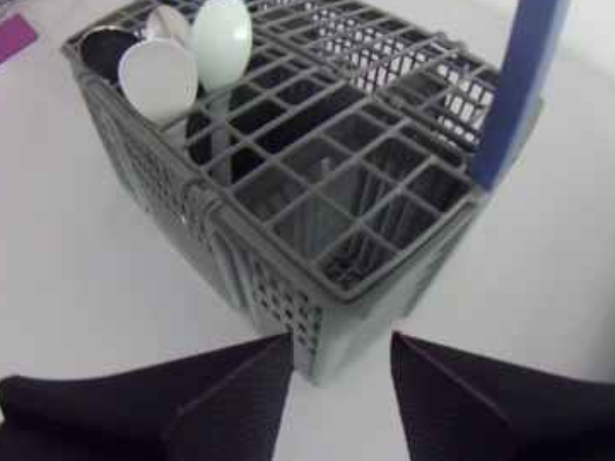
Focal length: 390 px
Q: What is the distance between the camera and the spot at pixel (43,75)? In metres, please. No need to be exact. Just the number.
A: 0.37
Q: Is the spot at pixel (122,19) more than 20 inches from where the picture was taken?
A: No
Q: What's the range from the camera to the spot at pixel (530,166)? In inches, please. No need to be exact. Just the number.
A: 12
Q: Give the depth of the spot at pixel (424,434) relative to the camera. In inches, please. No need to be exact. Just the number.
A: 3
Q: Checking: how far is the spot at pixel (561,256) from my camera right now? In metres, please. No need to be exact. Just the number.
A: 0.24
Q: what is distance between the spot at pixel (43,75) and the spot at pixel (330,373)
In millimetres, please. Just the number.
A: 464
